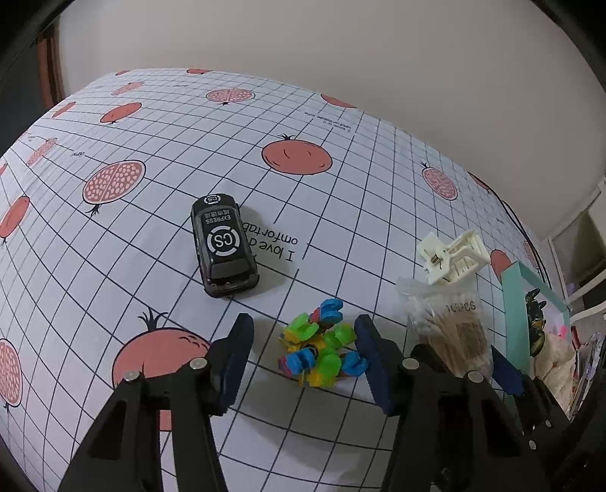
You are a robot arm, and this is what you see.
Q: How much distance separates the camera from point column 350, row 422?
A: Around 110 mm.
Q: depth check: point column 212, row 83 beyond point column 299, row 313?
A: Yes.
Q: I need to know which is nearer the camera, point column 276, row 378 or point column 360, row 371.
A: Point column 360, row 371.
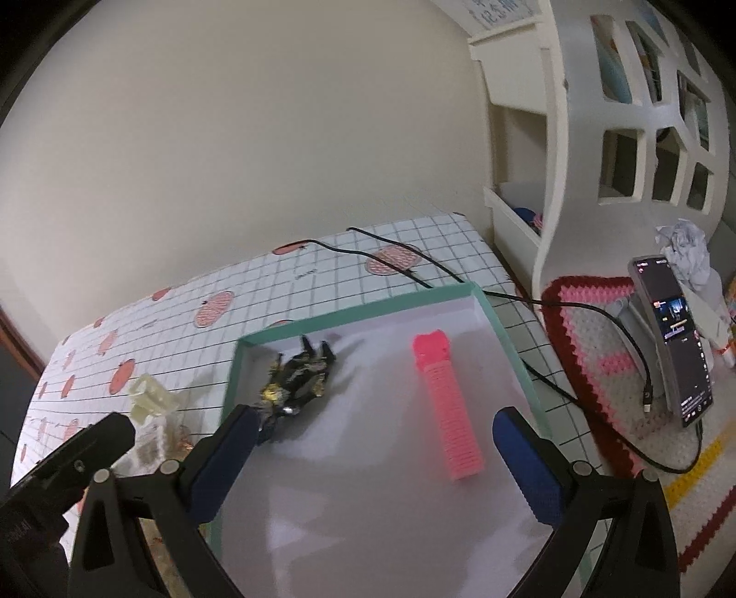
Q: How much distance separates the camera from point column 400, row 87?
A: Around 314 mm.
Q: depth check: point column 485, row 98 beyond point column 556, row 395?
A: Yes.
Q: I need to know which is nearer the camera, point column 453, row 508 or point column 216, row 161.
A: Point column 453, row 508.
